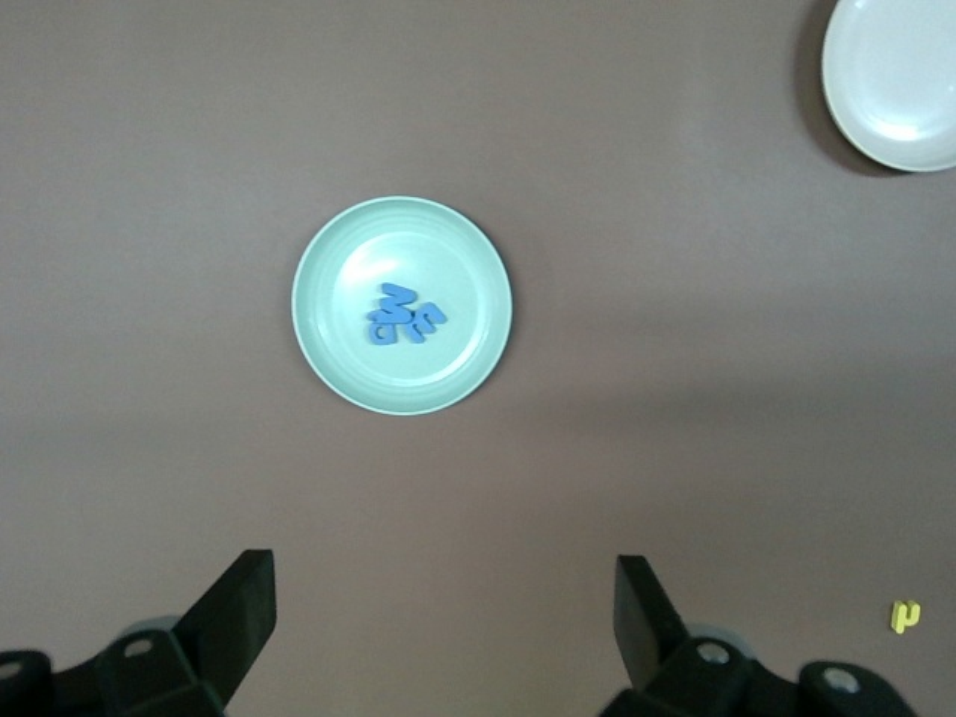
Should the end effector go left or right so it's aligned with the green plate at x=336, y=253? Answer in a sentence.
To reach the green plate at x=336, y=253, the hand has to go left.
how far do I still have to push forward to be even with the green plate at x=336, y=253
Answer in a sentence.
The remaining forward travel before the fingers are even with the green plate at x=336, y=253 is 383mm.
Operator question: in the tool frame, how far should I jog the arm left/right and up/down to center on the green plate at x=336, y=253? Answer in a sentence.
The in-plane displacement from the gripper axis to the green plate at x=336, y=253 amounts to 125mm left and 132mm up.
